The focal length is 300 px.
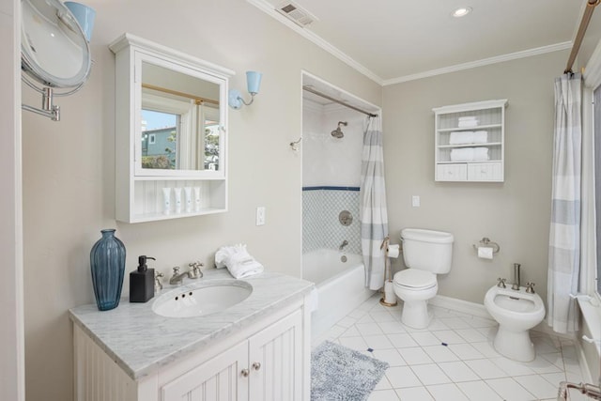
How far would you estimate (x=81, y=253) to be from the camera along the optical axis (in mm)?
1235

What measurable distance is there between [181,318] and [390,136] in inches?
120

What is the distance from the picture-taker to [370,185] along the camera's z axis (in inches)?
130

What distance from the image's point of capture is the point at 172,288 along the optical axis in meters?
1.43

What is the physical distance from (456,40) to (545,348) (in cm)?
263

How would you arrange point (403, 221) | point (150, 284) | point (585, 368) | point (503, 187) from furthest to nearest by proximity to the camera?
point (403, 221) → point (503, 187) → point (585, 368) → point (150, 284)

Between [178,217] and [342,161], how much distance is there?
2.61m

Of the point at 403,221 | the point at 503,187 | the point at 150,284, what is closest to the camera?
the point at 150,284

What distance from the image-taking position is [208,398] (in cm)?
106

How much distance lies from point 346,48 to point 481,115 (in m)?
1.48

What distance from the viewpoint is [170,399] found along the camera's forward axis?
3.09 feet

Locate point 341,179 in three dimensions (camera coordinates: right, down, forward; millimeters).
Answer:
(507, -256, 3760)

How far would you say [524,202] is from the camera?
279 cm

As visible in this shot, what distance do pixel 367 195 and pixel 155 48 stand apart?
2.50 metres

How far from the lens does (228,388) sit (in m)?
1.13

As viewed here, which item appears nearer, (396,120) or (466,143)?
(466,143)

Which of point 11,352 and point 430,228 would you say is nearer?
point 11,352

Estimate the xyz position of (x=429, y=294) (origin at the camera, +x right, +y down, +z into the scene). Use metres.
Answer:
(1.16, 0.85, 2.73)

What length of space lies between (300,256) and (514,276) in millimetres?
2053

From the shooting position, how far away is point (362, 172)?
11.0 ft

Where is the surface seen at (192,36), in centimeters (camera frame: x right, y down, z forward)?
(-57, -87, 160)

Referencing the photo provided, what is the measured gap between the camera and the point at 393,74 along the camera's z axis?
3307 mm

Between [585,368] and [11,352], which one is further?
[585,368]
